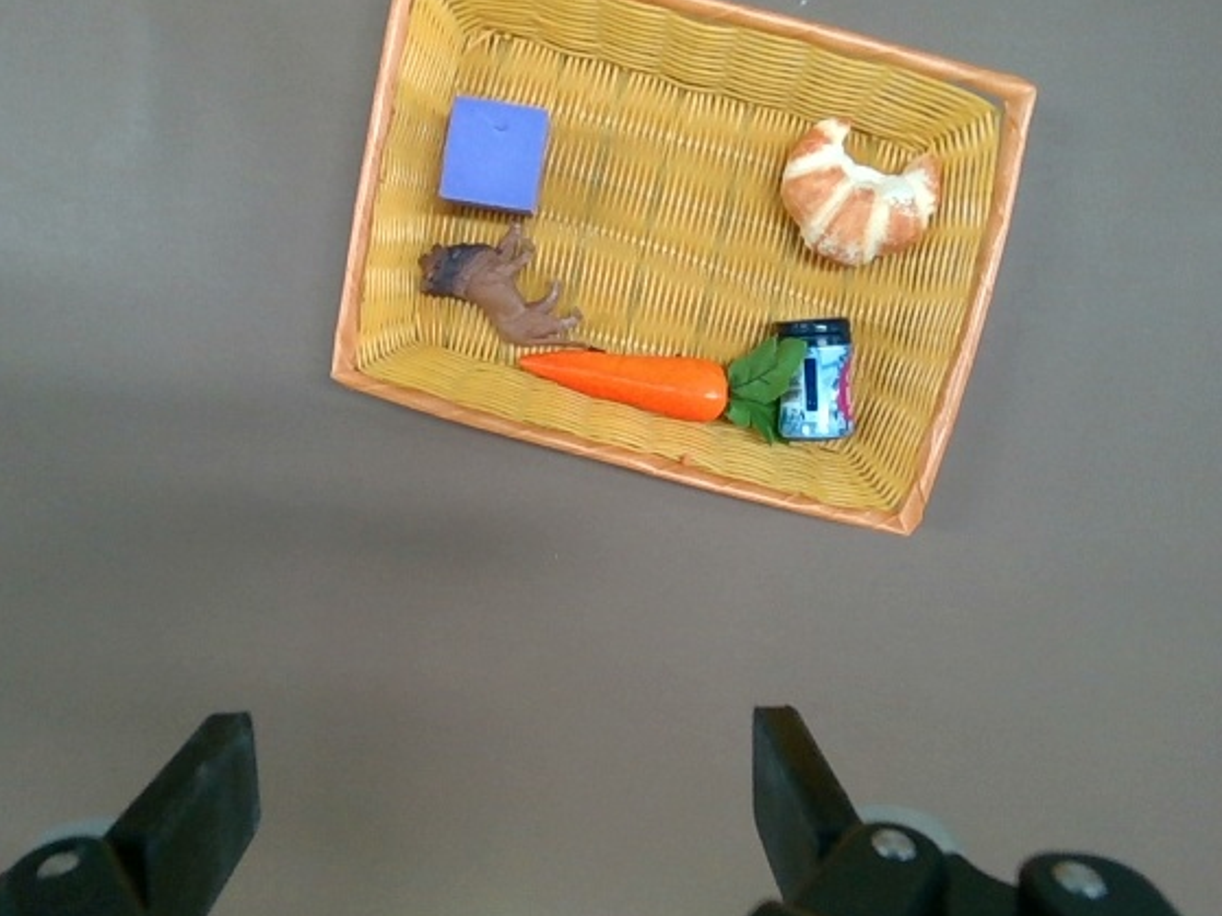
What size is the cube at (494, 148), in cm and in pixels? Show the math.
Actual span ≈ 6.3 cm
Edges: (486, 207), (502, 103)
Apparent span = √((502 - 486)² + (207 - 103)²) = 105 px
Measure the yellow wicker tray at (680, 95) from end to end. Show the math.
Actual span ≈ 39.2 cm
Edges: (365, 160), (985, 311)
Apparent span = √((985 - 365)² + (311 - 160)²) = 638 px
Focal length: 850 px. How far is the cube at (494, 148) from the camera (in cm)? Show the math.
Distance from the camera = focal length × actual span / apparent span = 850 × 6.3 / 105 = 51.0 cm
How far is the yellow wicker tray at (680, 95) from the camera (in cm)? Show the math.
Distance from the camera = focal length × actual span / apparent span = 850 × 39.2 / 638 = 52.2 cm
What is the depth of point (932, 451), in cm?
53.2
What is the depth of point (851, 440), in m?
0.59
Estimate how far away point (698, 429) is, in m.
0.57
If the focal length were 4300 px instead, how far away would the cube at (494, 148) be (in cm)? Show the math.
Distance from the camera = focal length × actual span / apparent span = 4300 × 6.3 / 105 = 258.0 cm
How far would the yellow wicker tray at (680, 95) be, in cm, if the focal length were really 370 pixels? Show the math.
Distance from the camera = focal length × actual span / apparent span = 370 × 39.2 / 638 = 22.7 cm
